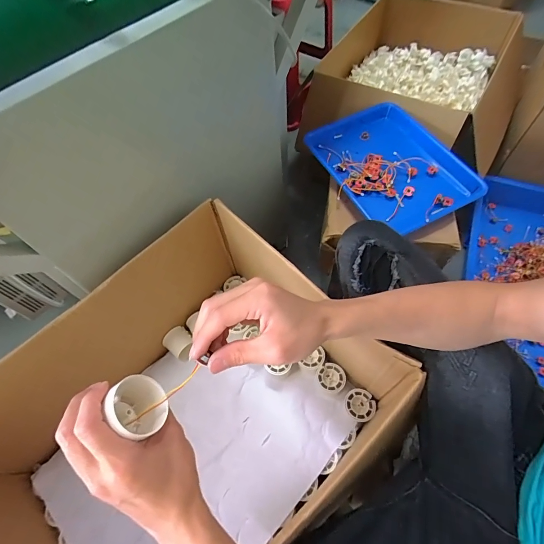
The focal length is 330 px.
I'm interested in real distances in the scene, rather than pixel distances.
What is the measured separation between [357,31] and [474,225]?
707 mm

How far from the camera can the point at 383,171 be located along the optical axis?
701 mm

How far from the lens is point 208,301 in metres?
0.290

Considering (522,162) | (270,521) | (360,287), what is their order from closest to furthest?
(360,287)
(270,521)
(522,162)

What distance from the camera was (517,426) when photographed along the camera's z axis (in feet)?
1.335

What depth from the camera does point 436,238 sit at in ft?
2.068

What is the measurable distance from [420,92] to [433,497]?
1181 mm

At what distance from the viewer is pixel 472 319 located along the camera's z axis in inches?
14.09

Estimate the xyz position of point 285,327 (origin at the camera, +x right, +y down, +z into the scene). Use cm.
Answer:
(1.1, 4.7, 27.5)

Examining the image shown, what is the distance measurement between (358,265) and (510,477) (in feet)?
0.944

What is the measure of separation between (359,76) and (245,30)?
70.9 centimetres

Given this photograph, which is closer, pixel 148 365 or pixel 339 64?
pixel 148 365

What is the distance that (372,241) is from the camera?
0.428 metres

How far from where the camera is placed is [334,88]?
0.822 metres

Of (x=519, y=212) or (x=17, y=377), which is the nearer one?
(x=17, y=377)

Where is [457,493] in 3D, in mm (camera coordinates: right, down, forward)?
(216, 258, 379)

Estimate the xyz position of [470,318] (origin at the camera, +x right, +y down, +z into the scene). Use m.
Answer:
(0.218, 0.052, 0.358)

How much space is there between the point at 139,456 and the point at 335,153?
0.688 meters

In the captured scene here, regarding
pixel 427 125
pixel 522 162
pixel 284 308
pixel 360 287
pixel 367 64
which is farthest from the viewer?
pixel 367 64

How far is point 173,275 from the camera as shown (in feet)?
2.002

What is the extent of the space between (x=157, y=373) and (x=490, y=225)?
1.035 meters

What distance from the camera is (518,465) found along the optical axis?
1.303ft

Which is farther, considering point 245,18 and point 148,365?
point 148,365
